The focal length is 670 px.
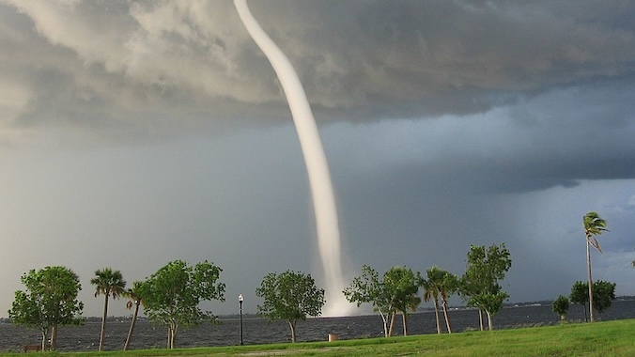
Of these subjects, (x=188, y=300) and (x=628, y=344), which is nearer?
(x=628, y=344)

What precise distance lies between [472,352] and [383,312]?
153ft

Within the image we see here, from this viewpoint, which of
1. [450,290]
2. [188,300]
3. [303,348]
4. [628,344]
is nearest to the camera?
[628,344]

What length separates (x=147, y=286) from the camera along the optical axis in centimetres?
6856

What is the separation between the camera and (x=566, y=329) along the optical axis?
4678 centimetres

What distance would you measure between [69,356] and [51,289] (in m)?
24.2

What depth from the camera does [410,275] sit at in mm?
78062

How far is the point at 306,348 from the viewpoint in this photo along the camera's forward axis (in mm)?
45062

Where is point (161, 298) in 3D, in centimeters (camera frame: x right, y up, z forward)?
(-1563, -1197, 6650)

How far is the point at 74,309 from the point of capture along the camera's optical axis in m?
67.9

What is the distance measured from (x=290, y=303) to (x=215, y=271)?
10335 millimetres

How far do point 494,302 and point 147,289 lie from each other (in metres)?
36.2

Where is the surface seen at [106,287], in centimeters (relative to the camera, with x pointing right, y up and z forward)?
(-2336, -1212, 7369)

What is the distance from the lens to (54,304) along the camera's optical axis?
66.9 m

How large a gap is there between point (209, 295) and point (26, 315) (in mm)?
18012

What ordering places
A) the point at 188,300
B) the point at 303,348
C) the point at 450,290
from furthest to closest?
1. the point at 450,290
2. the point at 188,300
3. the point at 303,348

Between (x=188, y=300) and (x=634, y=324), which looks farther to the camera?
(x=188, y=300)

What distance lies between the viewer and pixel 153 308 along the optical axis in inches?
2667

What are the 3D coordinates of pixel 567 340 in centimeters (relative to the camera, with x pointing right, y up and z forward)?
(1364, -883, 3625)

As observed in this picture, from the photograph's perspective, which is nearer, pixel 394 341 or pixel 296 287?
pixel 394 341

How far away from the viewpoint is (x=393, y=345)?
1674 inches

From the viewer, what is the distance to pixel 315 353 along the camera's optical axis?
37750mm

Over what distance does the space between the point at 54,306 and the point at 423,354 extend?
152ft
